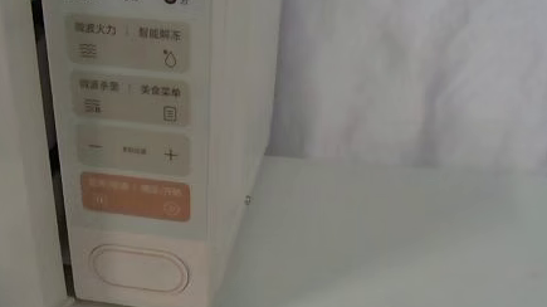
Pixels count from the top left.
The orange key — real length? 2.3 inches
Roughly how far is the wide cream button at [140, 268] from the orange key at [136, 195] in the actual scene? 1.8 inches
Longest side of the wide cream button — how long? 2.2 inches
